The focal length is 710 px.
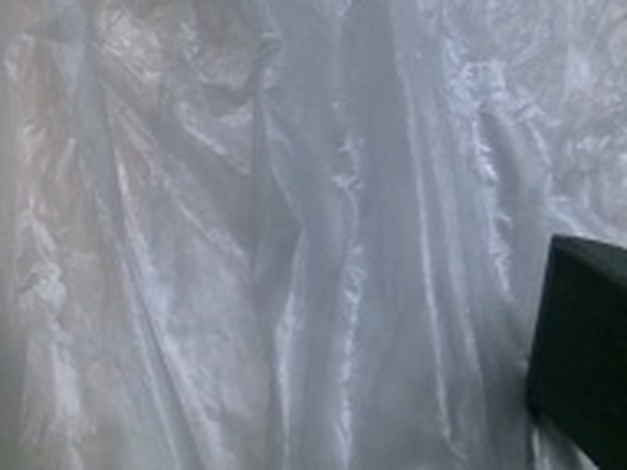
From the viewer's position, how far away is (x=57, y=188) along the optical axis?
0.096 meters

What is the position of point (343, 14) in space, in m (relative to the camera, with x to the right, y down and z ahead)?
(0.005, -0.037, 0.123)

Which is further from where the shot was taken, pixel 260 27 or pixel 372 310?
pixel 260 27

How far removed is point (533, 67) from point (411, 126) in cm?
2.7

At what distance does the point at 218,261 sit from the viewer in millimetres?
96

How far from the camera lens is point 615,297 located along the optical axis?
0.083 meters

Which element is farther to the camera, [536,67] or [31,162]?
[536,67]

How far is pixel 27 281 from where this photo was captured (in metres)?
0.089

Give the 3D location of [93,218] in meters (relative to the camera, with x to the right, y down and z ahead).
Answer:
(-0.030, -0.002, 0.095)

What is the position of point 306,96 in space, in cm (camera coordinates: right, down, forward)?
(-0.1, -2.1, 11.1)

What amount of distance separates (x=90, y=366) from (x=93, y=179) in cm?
2.7

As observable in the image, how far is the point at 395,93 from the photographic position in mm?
114

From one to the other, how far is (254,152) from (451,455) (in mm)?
48

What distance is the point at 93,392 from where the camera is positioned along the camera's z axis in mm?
85

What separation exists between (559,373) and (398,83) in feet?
0.162

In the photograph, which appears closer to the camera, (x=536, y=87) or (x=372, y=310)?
(x=372, y=310)

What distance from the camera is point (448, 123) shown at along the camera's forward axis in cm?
11.3

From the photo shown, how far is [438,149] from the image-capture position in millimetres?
109

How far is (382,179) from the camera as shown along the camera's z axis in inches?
4.15

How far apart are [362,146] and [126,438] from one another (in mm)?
53
